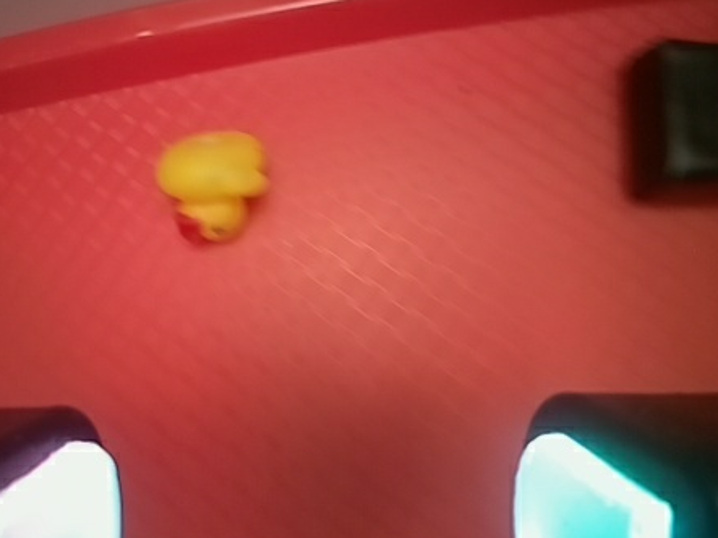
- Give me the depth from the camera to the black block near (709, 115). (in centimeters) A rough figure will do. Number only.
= 16
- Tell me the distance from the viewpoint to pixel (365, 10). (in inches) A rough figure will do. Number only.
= 7
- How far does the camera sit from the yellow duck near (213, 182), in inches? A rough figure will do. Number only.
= 6
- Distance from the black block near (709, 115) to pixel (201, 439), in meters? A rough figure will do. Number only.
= 0.18
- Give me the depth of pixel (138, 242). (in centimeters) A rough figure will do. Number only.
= 17
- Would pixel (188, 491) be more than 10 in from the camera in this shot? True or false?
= False
